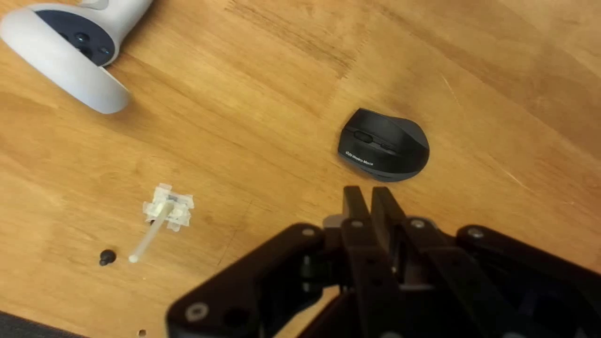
**Question:** Is it accurate to tell a viewer of this photo that the mouse at (382,146) sits on the left side of the white controller at (47,29)?
**Answer:** No.

**Question:** Moving straight at a fixed speed, which of the white controller at (47,29) or the mouse at (382,146) would take the camera more seconds to touch?
**Answer:** The mouse.

**Question:** If the arm swaps the places of the white controller at (47,29) and the mouse at (382,146), which way does the mouse at (382,146) travel in the image, right or left?
**Answer:** Left.

**Question:** Picture a shutter sliding up over the image from the bottom. Which gets covered first: the mouse at (382,146) or the white controller at (47,29)?
**Answer:** The mouse.

